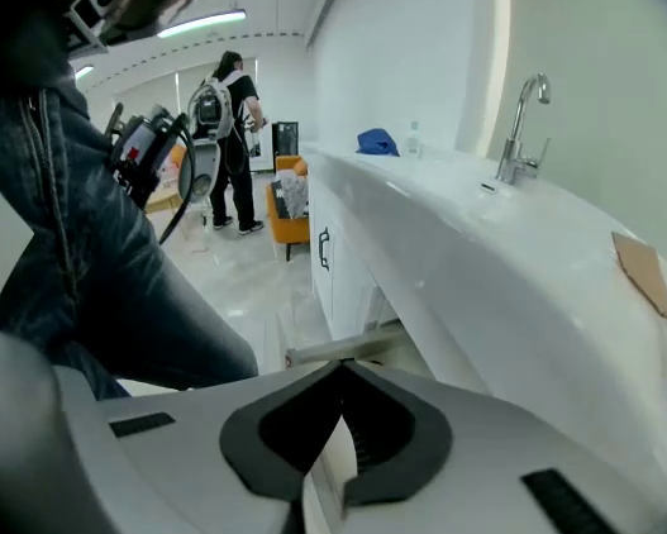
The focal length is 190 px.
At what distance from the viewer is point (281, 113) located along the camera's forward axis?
3018 mm

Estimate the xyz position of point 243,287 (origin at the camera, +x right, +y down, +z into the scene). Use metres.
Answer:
(-0.579, 0.134, 1.159)

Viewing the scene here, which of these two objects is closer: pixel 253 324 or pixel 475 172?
pixel 475 172

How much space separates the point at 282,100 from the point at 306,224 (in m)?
3.418

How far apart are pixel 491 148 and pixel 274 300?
1293 mm

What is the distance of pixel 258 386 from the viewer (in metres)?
0.071

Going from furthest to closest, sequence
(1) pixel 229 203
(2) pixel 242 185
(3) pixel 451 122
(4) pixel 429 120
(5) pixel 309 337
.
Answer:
(1) pixel 229 203, (2) pixel 242 185, (5) pixel 309 337, (4) pixel 429 120, (3) pixel 451 122

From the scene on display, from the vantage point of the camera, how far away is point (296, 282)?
1.205 meters

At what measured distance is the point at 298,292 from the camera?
1.138m

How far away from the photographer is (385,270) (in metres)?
0.233

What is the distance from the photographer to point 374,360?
12.11 inches

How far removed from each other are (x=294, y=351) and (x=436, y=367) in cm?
18.0

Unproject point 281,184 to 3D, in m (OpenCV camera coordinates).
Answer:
(-0.311, -0.491, 1.056)

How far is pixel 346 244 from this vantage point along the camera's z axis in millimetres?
392

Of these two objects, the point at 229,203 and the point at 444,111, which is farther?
the point at 229,203

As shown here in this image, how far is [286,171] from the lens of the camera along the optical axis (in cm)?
221.8

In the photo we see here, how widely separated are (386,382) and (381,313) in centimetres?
23.6
